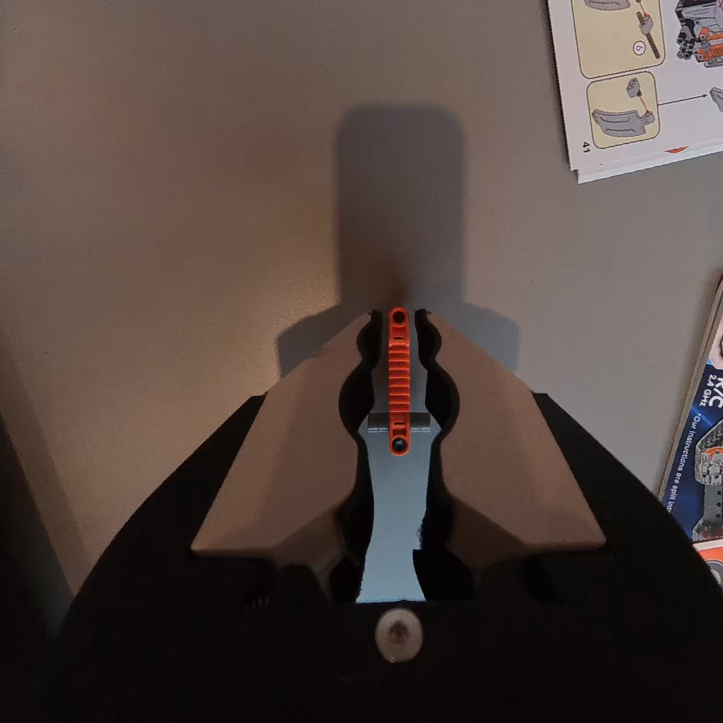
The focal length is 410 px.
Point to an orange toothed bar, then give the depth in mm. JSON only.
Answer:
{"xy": [398, 374], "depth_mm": 137}

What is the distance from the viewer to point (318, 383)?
10.2 centimetres

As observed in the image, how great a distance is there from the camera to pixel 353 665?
0.160ft

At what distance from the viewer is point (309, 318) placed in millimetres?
162

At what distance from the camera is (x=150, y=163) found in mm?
154

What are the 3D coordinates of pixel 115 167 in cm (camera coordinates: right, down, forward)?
(-8.7, -7.0, 15.5)

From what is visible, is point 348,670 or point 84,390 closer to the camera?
point 348,670

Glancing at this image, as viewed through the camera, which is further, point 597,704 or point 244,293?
point 244,293

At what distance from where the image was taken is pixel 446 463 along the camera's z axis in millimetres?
77

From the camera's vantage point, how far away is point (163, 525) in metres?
0.07

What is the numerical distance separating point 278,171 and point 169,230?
0.05m

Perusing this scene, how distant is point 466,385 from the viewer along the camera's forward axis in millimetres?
96

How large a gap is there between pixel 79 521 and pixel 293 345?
11.1 cm

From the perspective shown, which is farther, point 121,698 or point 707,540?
point 707,540

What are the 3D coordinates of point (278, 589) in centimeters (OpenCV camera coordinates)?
(-1.1, 3.3, 6.1)

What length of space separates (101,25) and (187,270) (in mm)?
85

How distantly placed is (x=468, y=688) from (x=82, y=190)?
0.18 m

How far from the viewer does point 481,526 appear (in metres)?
0.07
